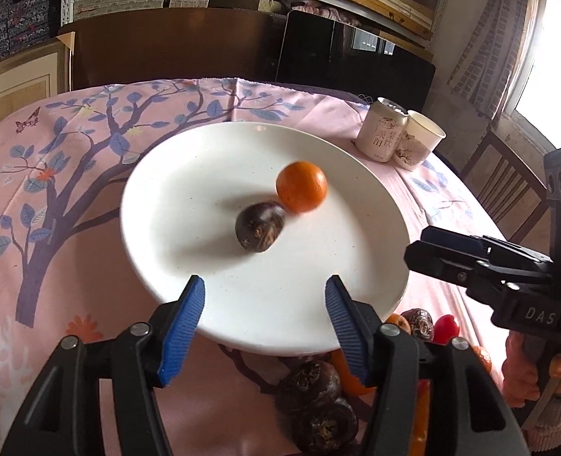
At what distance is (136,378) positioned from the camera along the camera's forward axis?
50mm

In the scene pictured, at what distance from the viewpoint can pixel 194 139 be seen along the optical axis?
0.245 metres

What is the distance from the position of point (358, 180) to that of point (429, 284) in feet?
0.468

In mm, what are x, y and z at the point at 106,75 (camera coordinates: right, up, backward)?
(-685, 603, -689)

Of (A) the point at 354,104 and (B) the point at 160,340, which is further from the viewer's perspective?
(A) the point at 354,104

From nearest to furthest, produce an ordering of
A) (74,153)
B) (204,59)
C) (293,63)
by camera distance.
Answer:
1. (74,153)
2. (204,59)
3. (293,63)

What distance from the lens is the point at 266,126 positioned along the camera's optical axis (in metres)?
0.289

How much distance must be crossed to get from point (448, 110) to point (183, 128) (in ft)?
4.977

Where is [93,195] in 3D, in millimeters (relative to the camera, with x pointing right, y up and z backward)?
(-183, 31, -197)

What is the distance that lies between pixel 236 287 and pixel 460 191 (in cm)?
41.8

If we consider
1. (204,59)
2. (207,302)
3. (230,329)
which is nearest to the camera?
(230,329)

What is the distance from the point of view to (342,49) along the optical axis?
2.924 feet

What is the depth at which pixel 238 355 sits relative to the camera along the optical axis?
6.00 inches

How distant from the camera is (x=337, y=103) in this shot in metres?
0.490

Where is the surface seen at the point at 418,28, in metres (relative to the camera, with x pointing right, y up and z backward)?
(0.799, 1.086, -0.917)

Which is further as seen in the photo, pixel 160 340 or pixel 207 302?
pixel 207 302

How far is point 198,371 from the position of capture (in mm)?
138

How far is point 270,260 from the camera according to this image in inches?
8.00

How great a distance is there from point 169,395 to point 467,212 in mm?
452

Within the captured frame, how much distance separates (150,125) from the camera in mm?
293

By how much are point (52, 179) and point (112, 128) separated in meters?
0.115

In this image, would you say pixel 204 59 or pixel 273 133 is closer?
pixel 273 133

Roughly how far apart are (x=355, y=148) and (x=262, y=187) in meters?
0.205
